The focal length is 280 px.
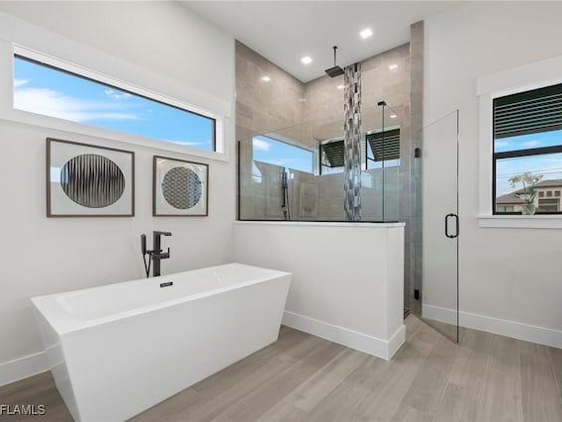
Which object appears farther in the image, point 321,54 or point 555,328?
point 321,54

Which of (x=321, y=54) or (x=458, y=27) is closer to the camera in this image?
(x=458, y=27)

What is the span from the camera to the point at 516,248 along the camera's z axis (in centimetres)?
249

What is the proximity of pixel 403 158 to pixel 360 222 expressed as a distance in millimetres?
1260

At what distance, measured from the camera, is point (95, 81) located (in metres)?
2.49

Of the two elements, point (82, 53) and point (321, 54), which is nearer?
point (82, 53)

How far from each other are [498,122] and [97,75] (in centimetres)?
366

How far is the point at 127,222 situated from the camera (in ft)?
8.47

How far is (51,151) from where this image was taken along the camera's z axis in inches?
85.2

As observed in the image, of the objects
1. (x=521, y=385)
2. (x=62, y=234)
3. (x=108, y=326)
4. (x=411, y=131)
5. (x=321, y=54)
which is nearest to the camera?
(x=108, y=326)

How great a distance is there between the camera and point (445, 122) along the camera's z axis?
273 centimetres

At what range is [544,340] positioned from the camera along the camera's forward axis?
235 cm

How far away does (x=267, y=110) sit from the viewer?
4060 mm

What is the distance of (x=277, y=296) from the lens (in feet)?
7.75

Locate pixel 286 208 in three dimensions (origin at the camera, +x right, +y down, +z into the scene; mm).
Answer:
(71, -30, 3211)

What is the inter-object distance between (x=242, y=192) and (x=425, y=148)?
2.16 m

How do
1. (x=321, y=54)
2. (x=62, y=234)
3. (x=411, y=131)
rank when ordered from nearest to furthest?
(x=62, y=234), (x=411, y=131), (x=321, y=54)

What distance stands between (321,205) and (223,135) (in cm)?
145

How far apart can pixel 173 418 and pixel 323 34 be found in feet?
12.8

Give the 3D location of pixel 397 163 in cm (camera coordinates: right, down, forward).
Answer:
(120, -49, 287)

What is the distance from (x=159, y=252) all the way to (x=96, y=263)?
0.47m

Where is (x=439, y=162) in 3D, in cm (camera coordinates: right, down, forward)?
(164, -50, 285)

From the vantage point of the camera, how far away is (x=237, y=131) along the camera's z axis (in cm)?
358
